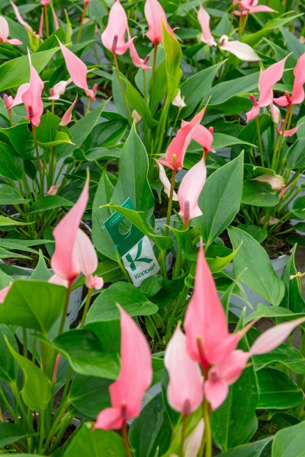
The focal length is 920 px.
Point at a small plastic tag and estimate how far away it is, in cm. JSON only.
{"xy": [133, 247], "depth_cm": 127.5}
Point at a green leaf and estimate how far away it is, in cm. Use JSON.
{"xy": [220, 199], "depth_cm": 131.9}
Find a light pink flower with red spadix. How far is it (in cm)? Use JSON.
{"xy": [127, 378], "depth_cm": 88.2}
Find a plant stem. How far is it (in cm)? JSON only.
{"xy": [38, 159], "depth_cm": 143.2}
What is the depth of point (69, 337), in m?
1.02
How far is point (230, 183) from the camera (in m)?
1.32
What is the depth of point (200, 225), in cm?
131.0
